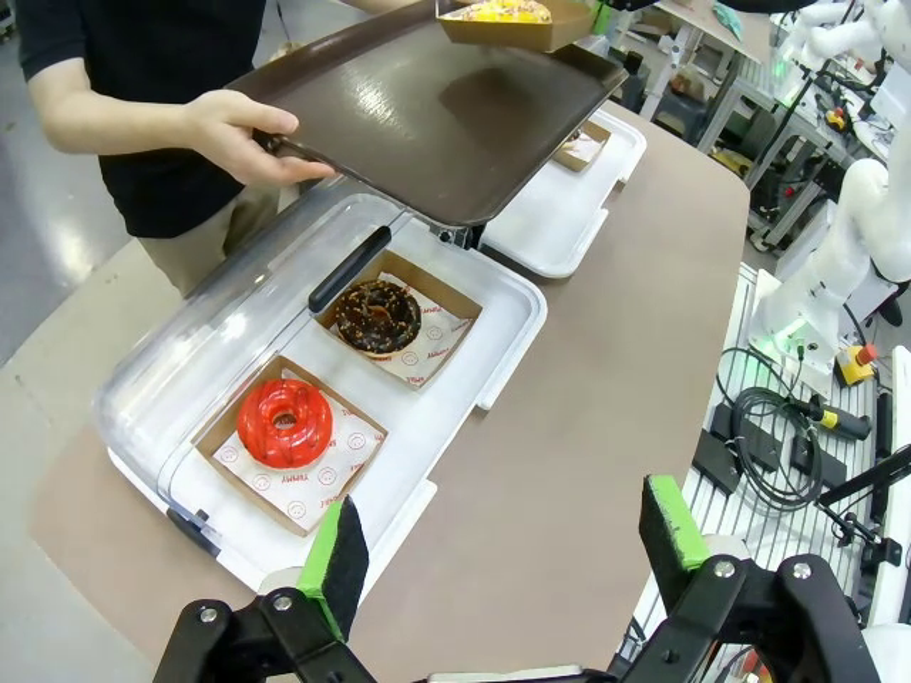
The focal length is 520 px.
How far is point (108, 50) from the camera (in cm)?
39.3
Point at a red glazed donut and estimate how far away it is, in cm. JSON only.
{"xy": [292, 404], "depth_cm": 47.7}
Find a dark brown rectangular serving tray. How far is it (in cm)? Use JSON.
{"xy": [422, 86], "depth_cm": 47.9}
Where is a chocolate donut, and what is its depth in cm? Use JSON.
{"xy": [377, 316], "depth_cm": 55.2}
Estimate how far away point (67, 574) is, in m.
0.376
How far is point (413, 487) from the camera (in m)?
0.479
